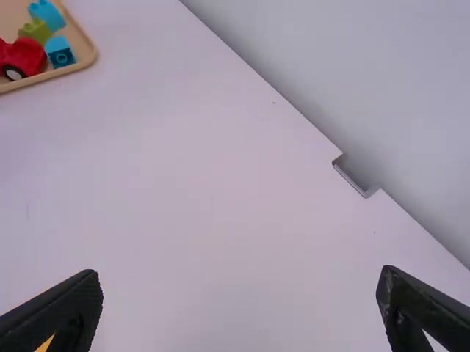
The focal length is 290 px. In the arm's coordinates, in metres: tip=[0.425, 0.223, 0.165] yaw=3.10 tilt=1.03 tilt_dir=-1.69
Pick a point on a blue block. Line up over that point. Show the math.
Blue block: at (59, 53)
Where the gripper would land: (210, 336)
Error right in the picture: about -0.222 m
Error up in the picture: about 0.335 m
Picture right, in the arm's axes = (cos(yaw), sin(yaw)) = (cos(3.10), sin(3.10)) = (-0.999, 0.042)
Picture up, in the arm's axes = (-sin(yaw), cos(yaw)) = (-0.042, -0.999)
Move = error right * picture right + error up * picture up = -0.222 * (-0.999, 0.042) + 0.335 * (-0.042, -0.999) = (0.208, -0.344) m
New position = tip + move = (0.425, 0.223) + (0.208, -0.344) = (0.633, -0.121) m
Length of the move = sqrt(0.208^2 + (-0.344)^2) = 0.402 m
Lined up before the move (within 0.02 m)? 0.402 >= 0.02, so no
